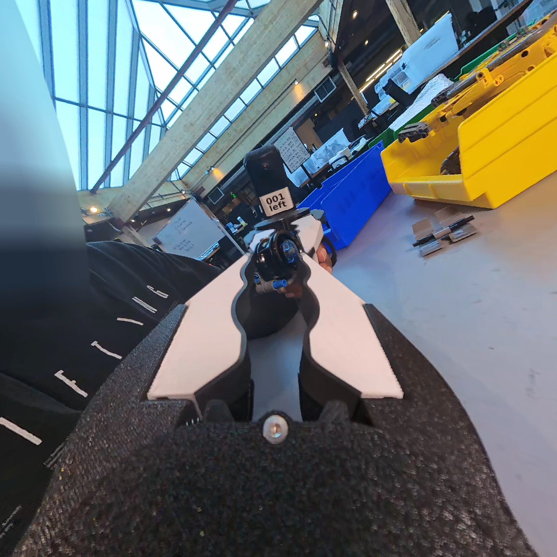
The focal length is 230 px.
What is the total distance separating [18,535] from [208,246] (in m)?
3.04

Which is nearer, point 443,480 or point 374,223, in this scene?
point 443,480

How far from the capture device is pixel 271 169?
0.28m

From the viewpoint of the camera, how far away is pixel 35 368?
0.655 ft

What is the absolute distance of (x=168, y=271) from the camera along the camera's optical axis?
39.8 cm

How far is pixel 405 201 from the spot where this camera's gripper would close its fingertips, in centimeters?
40.6

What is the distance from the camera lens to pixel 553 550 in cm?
8.6

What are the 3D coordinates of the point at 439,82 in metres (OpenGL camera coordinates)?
(0.379, 0.460, -0.548)

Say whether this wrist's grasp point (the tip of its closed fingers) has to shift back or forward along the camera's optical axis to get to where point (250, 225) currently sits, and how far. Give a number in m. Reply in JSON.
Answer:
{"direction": "forward", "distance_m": 4.806}

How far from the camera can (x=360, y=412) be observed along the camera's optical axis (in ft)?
0.21

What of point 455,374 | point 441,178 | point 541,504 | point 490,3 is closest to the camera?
point 541,504

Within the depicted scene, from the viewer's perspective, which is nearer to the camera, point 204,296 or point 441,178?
point 204,296

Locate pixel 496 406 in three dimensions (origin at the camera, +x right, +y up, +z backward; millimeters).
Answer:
(119, -70, -128)

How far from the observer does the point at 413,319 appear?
0.696ft

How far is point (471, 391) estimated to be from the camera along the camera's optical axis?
14.1 cm

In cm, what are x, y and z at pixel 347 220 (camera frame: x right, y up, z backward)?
(13.6, 11.4, -46.2)

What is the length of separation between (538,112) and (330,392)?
0.33m

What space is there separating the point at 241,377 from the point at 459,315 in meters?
0.19

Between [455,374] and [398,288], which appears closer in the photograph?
[455,374]

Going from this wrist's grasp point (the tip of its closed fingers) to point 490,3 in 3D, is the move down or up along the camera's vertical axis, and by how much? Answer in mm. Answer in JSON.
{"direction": "up", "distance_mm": 4575}

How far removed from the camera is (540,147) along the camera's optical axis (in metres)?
0.23

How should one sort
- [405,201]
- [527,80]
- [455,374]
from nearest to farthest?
1. [455,374]
2. [527,80]
3. [405,201]

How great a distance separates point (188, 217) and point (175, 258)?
2.77 metres

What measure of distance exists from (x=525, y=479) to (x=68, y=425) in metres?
0.28

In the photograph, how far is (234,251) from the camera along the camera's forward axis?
11.212 ft

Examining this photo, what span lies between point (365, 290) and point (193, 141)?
571.8 centimetres

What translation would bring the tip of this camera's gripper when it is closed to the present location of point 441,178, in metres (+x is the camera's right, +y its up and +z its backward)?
(0.195, 0.105, -0.126)
